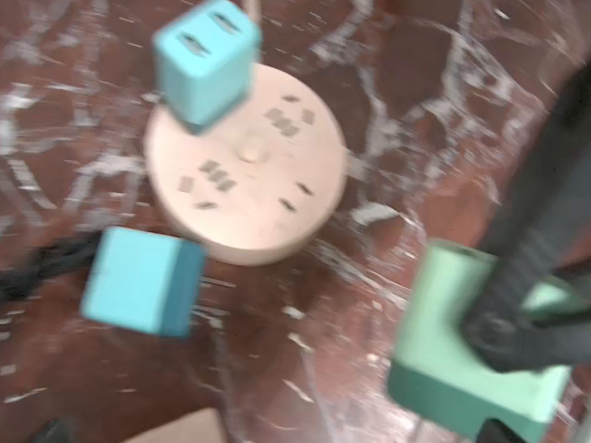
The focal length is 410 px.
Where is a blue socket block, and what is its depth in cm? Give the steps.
Pixel: (210, 44)
Edges: (163, 96), (251, 22)
Size in pixels = sqrt((251 - 163)**2 + (96 - 22)**2) = 115 px
Actual size ~ 5.0 cm
Distance from the camera = focal length * actual size / size in pixels = 410 * 5.0 / 115 = 17.8 cm
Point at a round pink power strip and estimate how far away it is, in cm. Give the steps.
Pixel: (247, 185)
Edges: (160, 206), (340, 132)
Size in pixels = sqrt((340 - 160)**2 + (206 - 132)**2) = 195 px
Actual size ~ 10.2 cm
Distance from the camera = focal length * actual size / size in pixels = 410 * 10.2 / 195 = 21.4 cm
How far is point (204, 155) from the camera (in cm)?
20.6
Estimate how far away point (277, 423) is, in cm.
19.8
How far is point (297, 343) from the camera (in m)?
0.212
